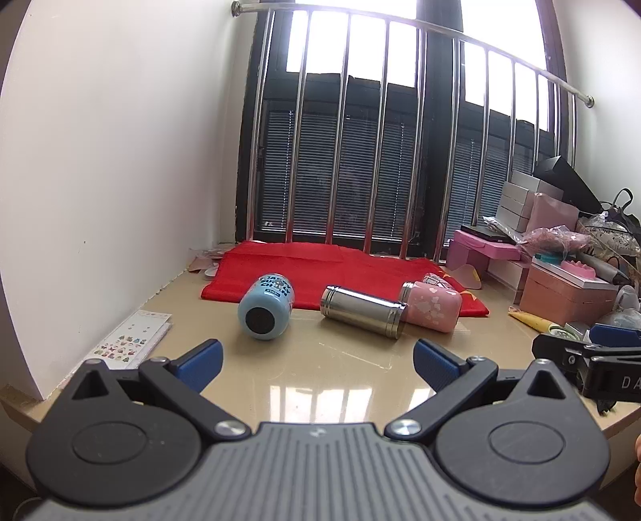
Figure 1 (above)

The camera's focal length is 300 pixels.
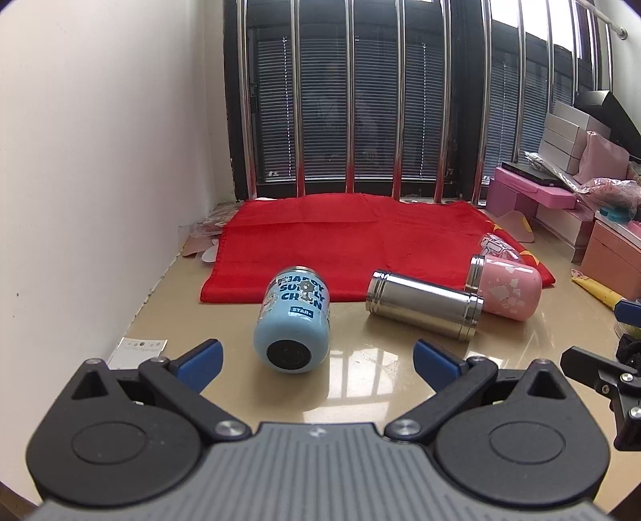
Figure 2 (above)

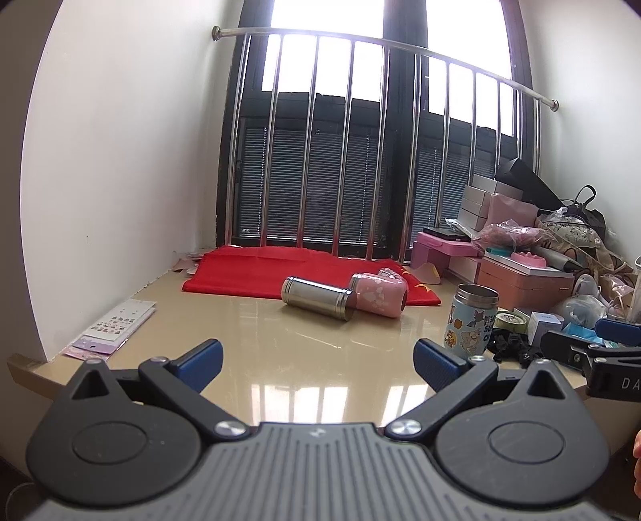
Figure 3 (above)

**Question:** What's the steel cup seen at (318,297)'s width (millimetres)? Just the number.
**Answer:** 57

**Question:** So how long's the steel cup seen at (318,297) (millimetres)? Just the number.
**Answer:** 159

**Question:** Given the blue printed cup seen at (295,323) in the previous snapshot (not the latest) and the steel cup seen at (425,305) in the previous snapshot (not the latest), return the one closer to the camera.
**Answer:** blue printed cup

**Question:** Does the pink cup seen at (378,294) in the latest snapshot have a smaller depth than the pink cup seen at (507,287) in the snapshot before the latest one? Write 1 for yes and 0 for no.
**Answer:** 0

